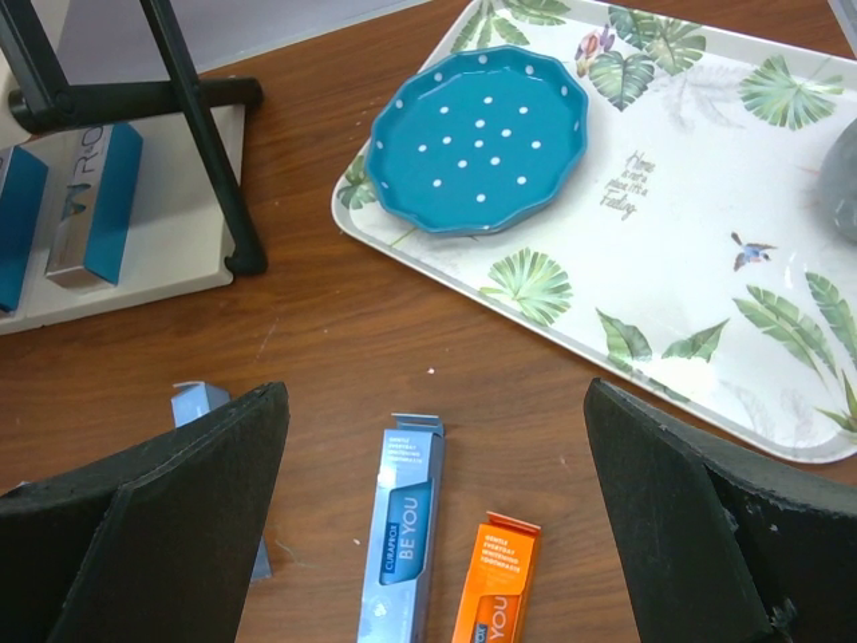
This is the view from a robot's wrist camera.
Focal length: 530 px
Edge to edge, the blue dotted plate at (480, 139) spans 0.190 m.
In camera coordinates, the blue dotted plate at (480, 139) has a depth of 0.464 m.
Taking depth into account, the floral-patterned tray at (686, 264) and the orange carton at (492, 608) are 0.276 m apart.
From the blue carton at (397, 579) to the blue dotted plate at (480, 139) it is 0.358 m.
